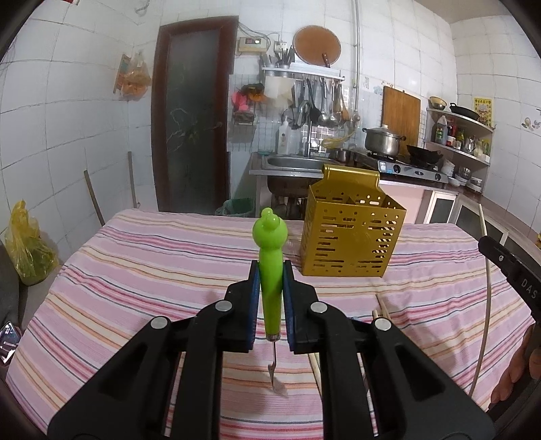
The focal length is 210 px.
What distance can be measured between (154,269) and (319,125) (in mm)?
1368

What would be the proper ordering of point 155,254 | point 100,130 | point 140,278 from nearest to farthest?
point 140,278
point 155,254
point 100,130

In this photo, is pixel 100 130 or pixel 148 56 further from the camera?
pixel 148 56

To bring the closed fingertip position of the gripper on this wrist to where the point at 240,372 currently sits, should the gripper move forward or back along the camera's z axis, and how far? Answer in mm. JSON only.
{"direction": "forward", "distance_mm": 42}

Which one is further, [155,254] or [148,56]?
[148,56]

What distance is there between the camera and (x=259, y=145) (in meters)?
1.478

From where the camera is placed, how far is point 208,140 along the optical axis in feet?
4.795

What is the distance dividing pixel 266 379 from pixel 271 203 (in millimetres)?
1152

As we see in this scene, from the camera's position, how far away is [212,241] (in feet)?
1.278

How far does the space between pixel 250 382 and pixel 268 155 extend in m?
1.343

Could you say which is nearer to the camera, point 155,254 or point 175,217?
point 155,254

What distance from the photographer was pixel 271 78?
1.147 meters

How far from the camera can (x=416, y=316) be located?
22.9cm

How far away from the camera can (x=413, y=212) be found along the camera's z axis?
122.1 centimetres

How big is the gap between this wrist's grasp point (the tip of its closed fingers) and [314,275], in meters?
0.222

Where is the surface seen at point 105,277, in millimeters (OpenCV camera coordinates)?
(-270, 100, 252)

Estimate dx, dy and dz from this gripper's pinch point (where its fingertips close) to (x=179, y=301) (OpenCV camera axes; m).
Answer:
(-0.125, 0.083, 0.121)

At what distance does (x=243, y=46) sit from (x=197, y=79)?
0.415 metres

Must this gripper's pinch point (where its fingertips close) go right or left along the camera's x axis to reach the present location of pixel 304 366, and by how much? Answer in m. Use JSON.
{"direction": "right", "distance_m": 0.037}

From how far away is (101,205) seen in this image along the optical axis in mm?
1112

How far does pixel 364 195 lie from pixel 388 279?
6.19 inches

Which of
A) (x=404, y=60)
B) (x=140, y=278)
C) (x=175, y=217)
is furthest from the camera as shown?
(x=404, y=60)

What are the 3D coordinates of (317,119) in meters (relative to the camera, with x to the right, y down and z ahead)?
(0.320, -0.648, 1.284)

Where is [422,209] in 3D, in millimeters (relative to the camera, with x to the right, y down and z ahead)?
(1072, -42, 1185)

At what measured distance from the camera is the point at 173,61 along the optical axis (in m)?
1.158

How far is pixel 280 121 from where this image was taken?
4.588 ft

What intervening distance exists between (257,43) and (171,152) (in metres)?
1.070
